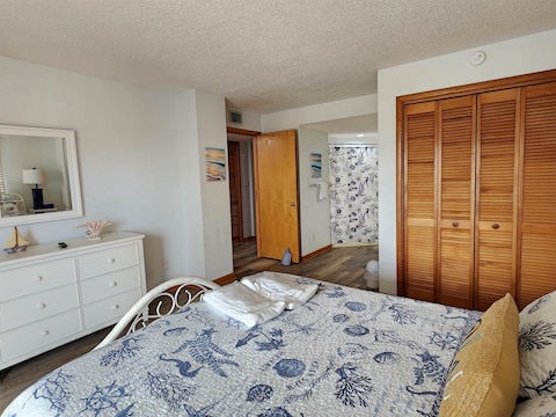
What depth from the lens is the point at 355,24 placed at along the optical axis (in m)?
2.14

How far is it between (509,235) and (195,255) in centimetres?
321

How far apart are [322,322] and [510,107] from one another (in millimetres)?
2417

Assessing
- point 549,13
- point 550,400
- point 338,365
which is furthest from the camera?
point 549,13

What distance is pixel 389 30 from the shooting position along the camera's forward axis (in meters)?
2.24

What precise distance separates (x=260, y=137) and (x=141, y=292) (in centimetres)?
294

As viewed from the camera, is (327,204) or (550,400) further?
(327,204)

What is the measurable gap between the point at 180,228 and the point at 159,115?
1.36 m

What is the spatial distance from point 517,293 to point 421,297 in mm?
766

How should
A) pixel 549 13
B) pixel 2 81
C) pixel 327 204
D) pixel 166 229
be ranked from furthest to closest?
pixel 327 204
pixel 166 229
pixel 2 81
pixel 549 13

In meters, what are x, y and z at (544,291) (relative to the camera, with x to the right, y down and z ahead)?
(2.19, 0.68, 2.51)

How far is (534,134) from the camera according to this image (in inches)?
96.8

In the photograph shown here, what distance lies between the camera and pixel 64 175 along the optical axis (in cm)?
283

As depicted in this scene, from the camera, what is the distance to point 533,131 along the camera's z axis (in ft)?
8.08

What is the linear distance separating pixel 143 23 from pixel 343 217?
449 centimetres

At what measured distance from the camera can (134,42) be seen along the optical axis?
2.28m

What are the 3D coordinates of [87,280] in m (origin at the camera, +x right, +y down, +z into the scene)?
(-1.56, 0.59, 2.54)

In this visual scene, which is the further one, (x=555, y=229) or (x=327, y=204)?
(x=327, y=204)

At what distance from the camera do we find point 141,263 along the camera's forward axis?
9.54 ft

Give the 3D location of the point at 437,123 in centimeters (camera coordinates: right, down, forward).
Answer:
(146, -78, 281)

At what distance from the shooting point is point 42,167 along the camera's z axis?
8.92 ft

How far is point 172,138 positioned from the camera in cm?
370
